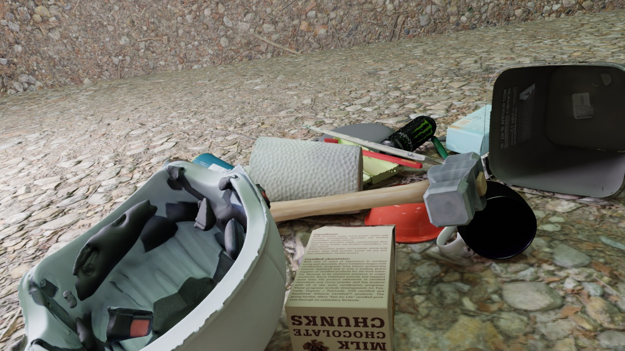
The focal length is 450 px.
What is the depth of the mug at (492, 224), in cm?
57.7
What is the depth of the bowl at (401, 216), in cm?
65.6
